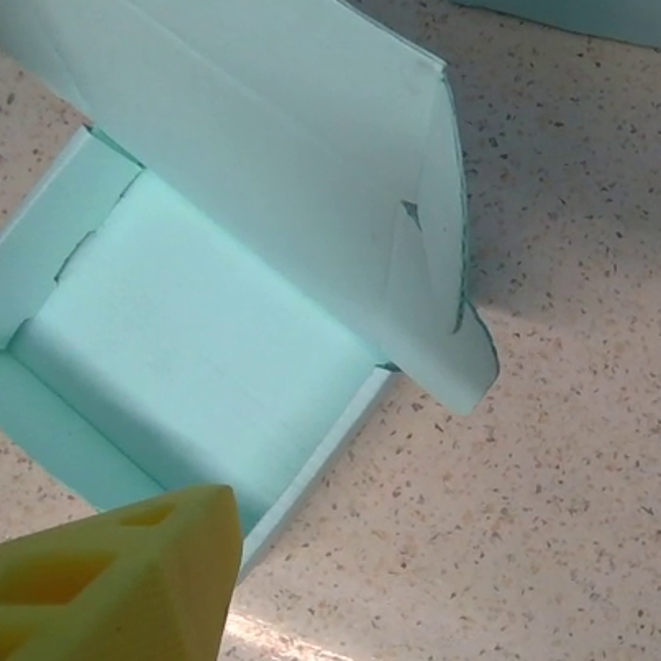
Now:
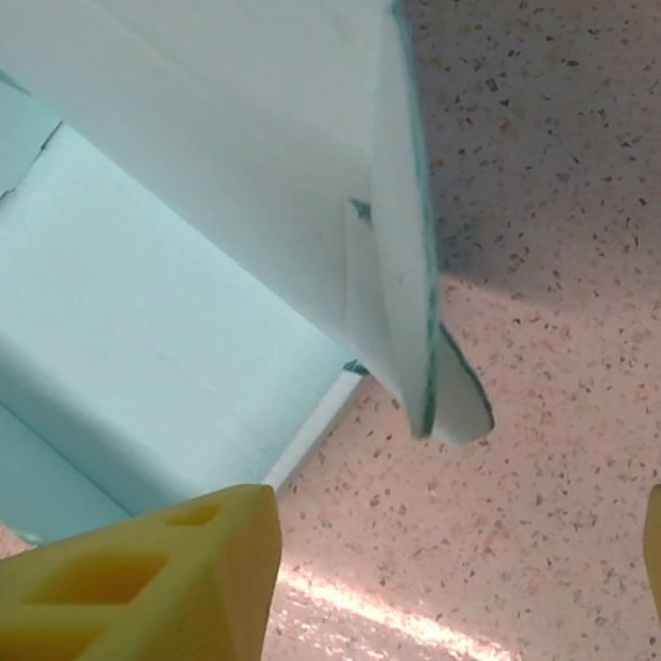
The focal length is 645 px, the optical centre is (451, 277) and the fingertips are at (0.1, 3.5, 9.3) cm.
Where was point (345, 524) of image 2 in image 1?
[371, 513]
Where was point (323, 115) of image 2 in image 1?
[390, 145]
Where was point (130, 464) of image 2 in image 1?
[184, 462]
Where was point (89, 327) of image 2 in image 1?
[154, 344]
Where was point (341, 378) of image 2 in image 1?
[373, 374]
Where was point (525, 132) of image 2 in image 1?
[521, 179]
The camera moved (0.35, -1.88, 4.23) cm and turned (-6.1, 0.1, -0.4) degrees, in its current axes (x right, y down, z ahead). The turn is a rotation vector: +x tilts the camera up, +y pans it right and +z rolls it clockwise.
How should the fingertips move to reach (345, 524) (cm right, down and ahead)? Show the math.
Match in image 1: (371, 513)
Lens distortion: small
With the camera's turn undone = (371, 513) rotated by (6.1, -0.1, 0.4) degrees = (371, 437)
Disparity in y = 437 - 524 = -87 px
Pixels from centre = 437 - 277 = 160 px
Depth = (focal length * move down - pixels from centre * move ahead) / disparity = (645 * (-1.88) - 160 * 4.23) / (-87) = (-1212.6 - 676.8) / (-87) = -1889.4 / (-87) = 21.7 cm
Right of the camera = (x - centre x) * depth / focal length = (345 - 451) * 21.7 / 645 = -3.6 cm
Down from the camera = (y - centre y) * depth / focal length = (524 - 277) * 21.7 / 645 = 8.3 cm
From the fingertips = (right, down, depth) - fingertips = (-3.6, 8.3, 21.7) - (0.1, 3.5, 9.3) = (-3.7, 4.8, 12.4) cm
Between the fingers? no
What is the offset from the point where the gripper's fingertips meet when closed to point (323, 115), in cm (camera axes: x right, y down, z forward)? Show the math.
Match in image 1: (390, 145)
Lens distortion: small
With the camera's turn undone = (390, 145) rotated by (6.1, -0.1, 0.4) degrees = (388, 71)
Disparity in x = 388 - 323 = 65 px
Pixels from centre = 388 - 451 = -63 px
Depth = (focal length * move right - pixels from centre * move ahead) / disparity = (645 * 0.35 - (-63) * 4.23) / 65 = (225.75 - (-266.49)) / 65 = 492.24 / 65 = 7.6 cm
Right of the camera = (x - centre x) * depth / focal length = (323 - 451) * 7.6 / 645 = -1.5 cm
Down from the camera = (y - centre y) * depth / focal length = (115 - 277) * 7.6 / 645 = -1.9 cm
From the fingertips = (right, down, depth) - fingertips = (-1.5, -1.9, 7.6) - (0.1, 3.5, 9.3) = (-1.6, -5.4, -1.7) cm
Between the fingers? no
